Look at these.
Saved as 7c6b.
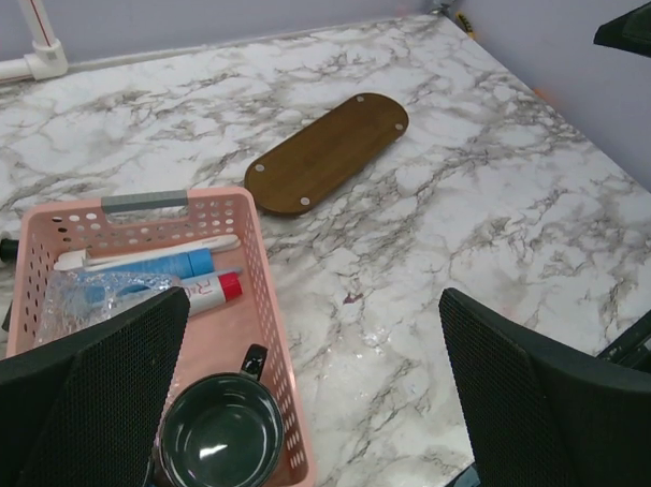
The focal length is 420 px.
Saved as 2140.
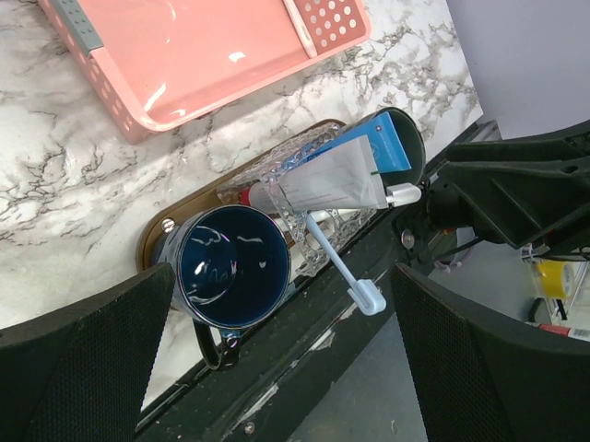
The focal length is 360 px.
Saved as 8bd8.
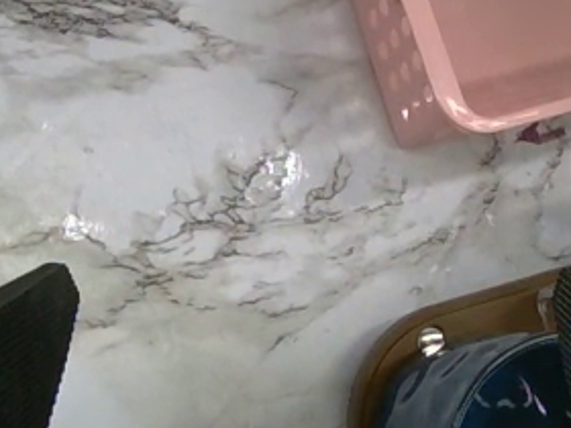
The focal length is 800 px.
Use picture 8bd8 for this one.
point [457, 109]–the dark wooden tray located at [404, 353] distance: 10.6 cm
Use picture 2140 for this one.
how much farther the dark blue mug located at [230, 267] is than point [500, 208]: 6.3 cm
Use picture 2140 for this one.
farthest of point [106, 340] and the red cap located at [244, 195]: the red cap located at [244, 195]
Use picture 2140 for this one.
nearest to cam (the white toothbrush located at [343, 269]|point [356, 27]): the white toothbrush located at [343, 269]
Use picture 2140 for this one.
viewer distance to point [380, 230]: 52.3 cm
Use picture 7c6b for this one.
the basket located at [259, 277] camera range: 42.6 cm
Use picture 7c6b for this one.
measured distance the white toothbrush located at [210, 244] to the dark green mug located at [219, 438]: 22.5 cm
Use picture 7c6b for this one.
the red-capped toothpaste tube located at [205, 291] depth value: 42.9 cm
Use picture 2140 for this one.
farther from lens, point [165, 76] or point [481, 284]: point [481, 284]
